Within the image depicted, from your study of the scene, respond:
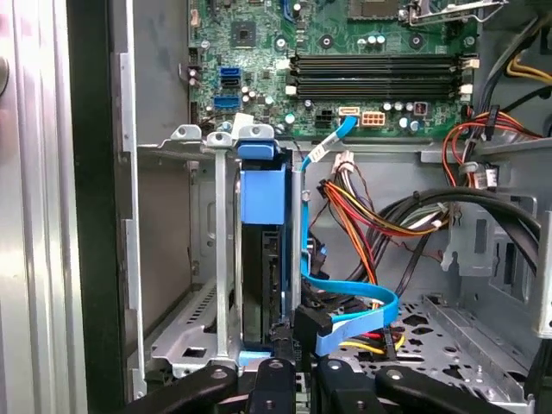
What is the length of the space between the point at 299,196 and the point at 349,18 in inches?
7.97

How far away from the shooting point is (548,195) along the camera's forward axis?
20.3 centimetres

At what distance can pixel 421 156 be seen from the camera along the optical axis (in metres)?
0.306

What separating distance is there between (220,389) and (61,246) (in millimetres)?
320

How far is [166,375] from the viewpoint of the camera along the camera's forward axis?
0.174m

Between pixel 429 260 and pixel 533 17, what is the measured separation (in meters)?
0.219

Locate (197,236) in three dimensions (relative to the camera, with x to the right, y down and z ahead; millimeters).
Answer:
(-76, 25, 335)

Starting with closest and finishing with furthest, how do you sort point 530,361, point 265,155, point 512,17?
1. point 265,155
2. point 530,361
3. point 512,17

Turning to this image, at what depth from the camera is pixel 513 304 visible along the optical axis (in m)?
0.236

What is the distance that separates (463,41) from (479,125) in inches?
3.23

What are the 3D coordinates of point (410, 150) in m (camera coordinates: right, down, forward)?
(0.123, -0.055, 0.310)

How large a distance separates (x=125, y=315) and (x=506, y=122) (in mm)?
291

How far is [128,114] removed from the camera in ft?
0.525

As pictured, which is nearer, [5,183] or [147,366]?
[147,366]

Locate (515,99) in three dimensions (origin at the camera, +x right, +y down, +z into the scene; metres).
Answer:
(0.213, -0.099, 0.300)

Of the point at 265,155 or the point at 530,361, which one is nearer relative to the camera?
the point at 265,155

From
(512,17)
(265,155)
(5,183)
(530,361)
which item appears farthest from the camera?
(5,183)

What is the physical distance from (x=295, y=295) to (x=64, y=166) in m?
0.287

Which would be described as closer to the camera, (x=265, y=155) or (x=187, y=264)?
(x=265, y=155)

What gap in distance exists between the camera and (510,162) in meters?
0.243

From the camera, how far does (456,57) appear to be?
0.917 feet

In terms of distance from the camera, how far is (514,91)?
30.0 cm

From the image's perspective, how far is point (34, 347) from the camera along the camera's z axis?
361 mm
